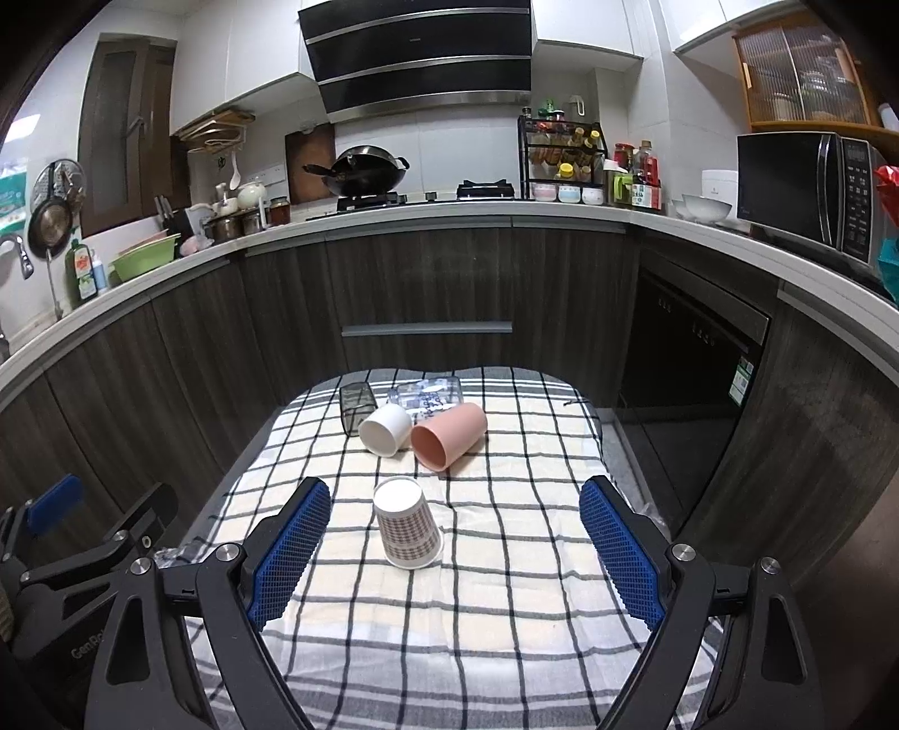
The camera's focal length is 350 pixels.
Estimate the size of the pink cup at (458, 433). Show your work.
True size ≈ 11.7 cm
Edge pixels: (415, 454), (486, 420)
Size in the image = √((486 - 415)² + (454 - 420)²) = 79 px
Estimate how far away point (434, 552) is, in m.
0.357
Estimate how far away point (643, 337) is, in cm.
92.9
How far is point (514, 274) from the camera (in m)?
1.008
